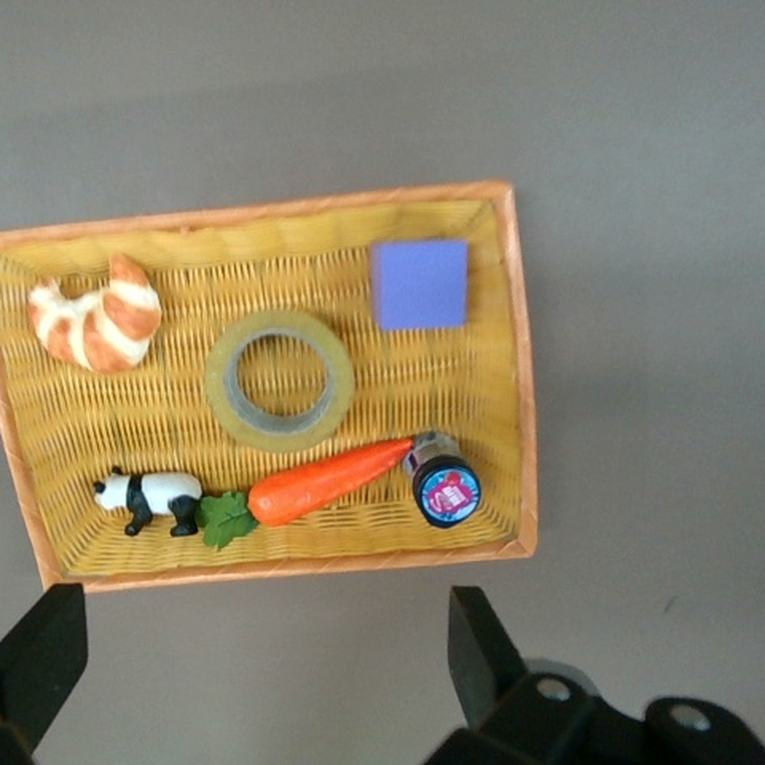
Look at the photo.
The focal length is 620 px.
| the tape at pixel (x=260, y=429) or the basket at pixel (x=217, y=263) closer to end-of-arm tool | the tape |
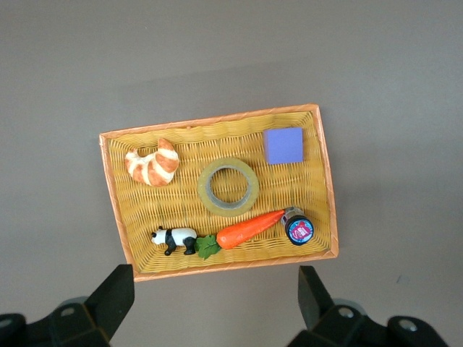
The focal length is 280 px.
| the basket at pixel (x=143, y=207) or the tape closer to end-of-arm tool | the tape |
